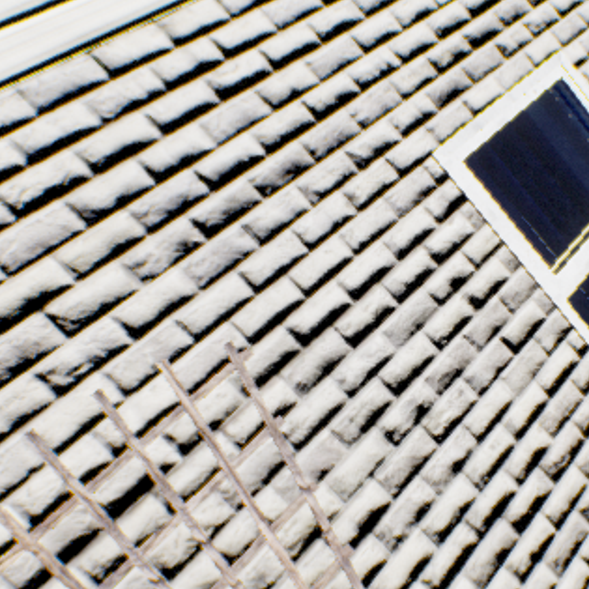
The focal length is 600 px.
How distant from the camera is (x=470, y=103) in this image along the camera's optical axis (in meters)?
2.57

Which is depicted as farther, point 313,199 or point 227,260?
point 313,199

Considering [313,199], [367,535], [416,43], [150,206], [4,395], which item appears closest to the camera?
[4,395]

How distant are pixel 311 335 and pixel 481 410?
71 centimetres

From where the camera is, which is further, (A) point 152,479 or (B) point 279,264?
(B) point 279,264

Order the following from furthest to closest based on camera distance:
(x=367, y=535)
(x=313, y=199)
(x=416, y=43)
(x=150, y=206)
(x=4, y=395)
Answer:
(x=416, y=43)
(x=313, y=199)
(x=150, y=206)
(x=367, y=535)
(x=4, y=395)

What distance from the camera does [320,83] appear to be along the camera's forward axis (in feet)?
7.79

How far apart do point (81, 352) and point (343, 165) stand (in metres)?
1.12

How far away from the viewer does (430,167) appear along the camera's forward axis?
241 cm

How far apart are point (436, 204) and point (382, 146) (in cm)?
31

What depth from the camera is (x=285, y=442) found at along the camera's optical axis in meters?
1.89

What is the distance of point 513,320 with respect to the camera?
2304mm

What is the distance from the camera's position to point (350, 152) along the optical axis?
2.32 metres

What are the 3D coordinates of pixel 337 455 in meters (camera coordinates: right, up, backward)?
(0.15, -0.54, -1.95)

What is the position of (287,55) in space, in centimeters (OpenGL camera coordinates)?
(-1, 89, -237)

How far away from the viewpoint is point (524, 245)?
242 centimetres

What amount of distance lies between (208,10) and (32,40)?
59 centimetres

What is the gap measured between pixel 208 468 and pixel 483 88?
6.43 ft

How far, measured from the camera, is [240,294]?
2034mm

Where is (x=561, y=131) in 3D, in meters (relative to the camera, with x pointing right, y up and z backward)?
(2.41, 1.46, -5.18)

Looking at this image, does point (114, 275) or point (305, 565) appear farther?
point (114, 275)

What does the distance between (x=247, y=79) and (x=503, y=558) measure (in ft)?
6.43

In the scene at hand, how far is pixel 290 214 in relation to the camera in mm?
2172
